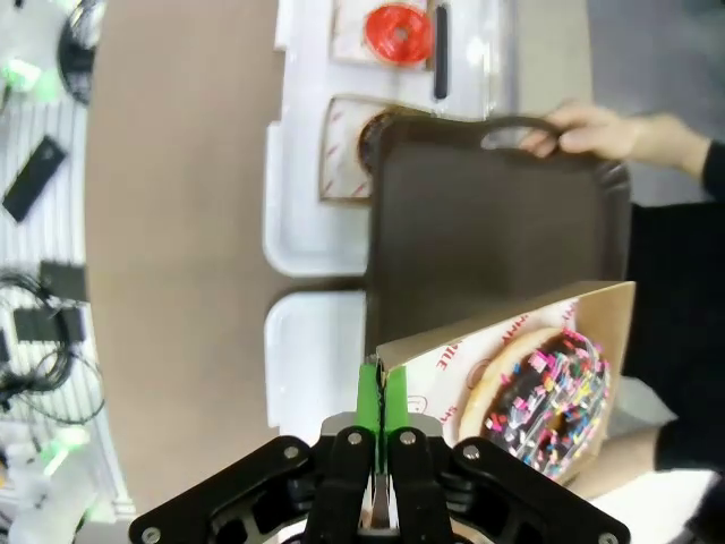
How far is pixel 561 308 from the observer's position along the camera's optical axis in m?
0.181

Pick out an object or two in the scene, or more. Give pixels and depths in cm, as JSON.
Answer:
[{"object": "sprinkled chocolate donut", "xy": [544, 398], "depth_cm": 16.6}]

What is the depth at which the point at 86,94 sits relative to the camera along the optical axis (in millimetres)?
510

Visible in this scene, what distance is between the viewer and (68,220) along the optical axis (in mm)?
553

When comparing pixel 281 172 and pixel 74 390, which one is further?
pixel 74 390

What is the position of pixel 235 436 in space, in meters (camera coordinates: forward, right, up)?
(0.543, -0.185, -0.222)

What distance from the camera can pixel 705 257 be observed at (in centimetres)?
46.6

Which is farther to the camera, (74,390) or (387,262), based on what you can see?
(74,390)

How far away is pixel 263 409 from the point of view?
21.49 inches

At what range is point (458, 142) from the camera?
319mm

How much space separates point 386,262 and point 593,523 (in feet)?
0.839

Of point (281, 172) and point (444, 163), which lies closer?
point (444, 163)

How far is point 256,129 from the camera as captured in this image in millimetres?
475

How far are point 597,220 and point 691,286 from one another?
286mm

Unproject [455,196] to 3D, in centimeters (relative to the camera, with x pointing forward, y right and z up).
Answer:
(32.9, 7.6, 7.0)

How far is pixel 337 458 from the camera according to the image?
0.328 ft

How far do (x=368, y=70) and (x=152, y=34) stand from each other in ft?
0.954

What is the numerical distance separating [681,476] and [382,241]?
1.399m
